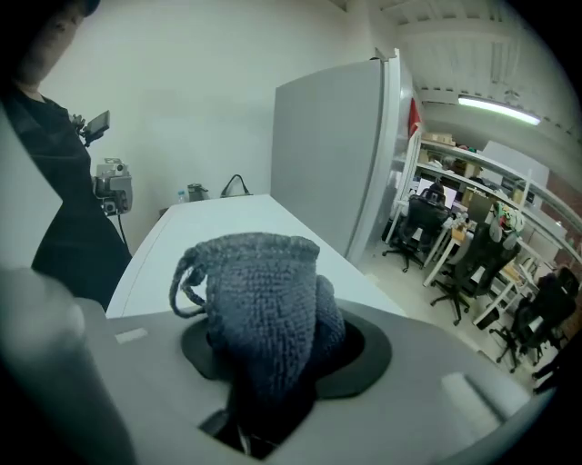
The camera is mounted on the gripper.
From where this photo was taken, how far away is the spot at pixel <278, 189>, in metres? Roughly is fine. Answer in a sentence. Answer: Measured from the camera, the spot at pixel <278, 189> is 0.74 meters away.
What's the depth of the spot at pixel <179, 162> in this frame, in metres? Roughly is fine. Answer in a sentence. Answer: The spot at pixel <179, 162> has a depth from the camera of 0.55 meters.
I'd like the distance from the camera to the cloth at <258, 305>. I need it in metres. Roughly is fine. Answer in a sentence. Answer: The camera's distance to the cloth at <258, 305> comes out to 0.06 meters.
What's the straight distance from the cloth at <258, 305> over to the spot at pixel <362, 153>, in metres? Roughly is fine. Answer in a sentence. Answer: The direct distance between the cloth at <258, 305> and the spot at pixel <362, 153> works out to 0.47 meters.
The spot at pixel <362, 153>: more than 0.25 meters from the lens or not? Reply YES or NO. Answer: YES
